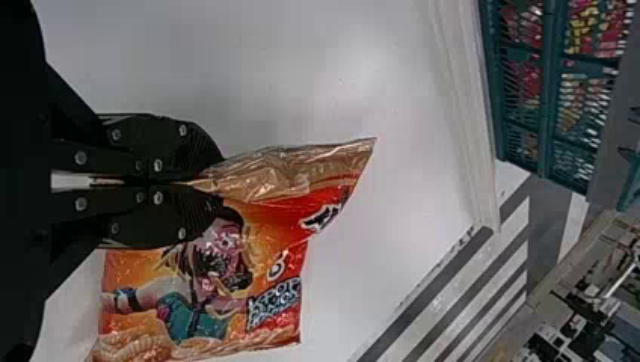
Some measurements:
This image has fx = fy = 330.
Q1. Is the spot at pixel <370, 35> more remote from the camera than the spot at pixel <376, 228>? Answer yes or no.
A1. No.

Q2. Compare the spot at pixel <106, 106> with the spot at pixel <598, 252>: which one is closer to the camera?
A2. The spot at pixel <106, 106>.

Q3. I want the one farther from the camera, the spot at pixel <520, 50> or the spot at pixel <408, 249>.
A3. The spot at pixel <408, 249>.

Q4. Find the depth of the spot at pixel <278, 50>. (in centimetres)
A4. 22.6 cm.

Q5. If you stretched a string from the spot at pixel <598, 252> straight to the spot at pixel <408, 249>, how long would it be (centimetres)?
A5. 778.3 cm.

